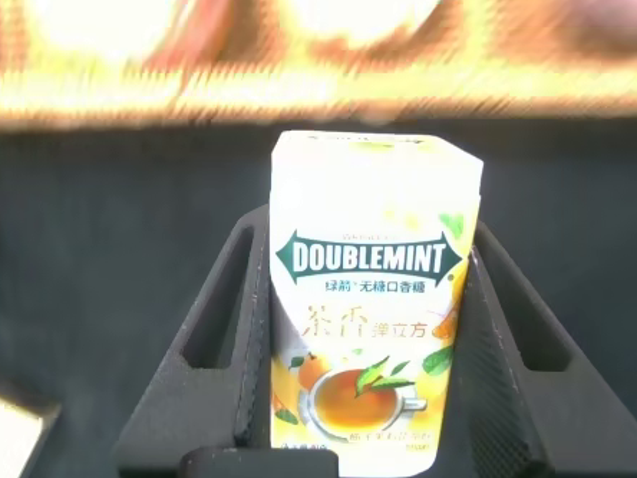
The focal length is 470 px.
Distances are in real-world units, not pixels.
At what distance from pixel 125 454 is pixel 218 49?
0.17 metres

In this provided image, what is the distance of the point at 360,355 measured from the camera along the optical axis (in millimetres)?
98

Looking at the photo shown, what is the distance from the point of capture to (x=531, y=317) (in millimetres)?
87

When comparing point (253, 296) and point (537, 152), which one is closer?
point (253, 296)

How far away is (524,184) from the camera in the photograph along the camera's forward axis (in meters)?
0.23

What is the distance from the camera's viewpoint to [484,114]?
0.23 meters

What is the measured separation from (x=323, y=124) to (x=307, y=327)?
15.0 centimetres

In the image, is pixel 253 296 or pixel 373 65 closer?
pixel 253 296

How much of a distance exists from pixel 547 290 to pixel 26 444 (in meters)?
0.28

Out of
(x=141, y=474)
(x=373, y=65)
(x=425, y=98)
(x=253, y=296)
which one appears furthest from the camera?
(x=373, y=65)

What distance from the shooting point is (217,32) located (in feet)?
0.60

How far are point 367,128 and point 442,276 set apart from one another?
0.485 ft

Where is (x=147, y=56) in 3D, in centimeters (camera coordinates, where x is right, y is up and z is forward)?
(-6.2, 6.5, 16.8)

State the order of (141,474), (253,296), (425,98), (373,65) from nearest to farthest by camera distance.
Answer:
1. (141,474)
2. (253,296)
3. (425,98)
4. (373,65)

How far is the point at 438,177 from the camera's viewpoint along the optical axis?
83 mm

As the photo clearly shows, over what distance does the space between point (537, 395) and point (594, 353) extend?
21.1 centimetres

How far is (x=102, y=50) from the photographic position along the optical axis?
167mm

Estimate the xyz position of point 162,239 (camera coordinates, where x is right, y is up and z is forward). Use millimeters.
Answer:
(-78, 0, 235)

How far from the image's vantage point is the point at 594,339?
243 millimetres

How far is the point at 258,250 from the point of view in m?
0.10

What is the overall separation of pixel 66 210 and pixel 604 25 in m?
0.26

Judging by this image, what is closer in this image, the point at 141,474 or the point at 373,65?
the point at 141,474

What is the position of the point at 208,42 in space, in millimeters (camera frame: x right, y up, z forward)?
(-42, 76, 181)
